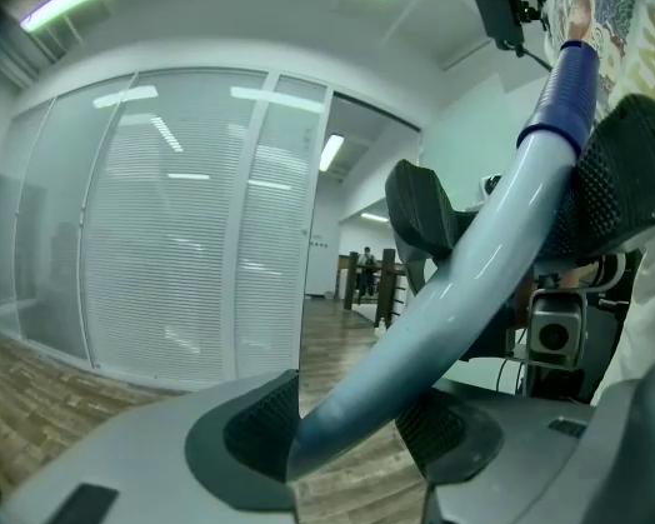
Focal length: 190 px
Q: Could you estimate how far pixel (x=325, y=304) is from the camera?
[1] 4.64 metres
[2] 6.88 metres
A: [1]
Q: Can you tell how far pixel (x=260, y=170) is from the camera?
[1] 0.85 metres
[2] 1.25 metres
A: [2]
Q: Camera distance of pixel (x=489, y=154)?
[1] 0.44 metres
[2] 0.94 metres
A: [2]
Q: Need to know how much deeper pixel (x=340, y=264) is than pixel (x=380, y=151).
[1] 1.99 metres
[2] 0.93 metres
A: [1]
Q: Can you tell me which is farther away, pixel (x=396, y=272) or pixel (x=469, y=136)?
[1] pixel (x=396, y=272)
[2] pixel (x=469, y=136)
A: [1]
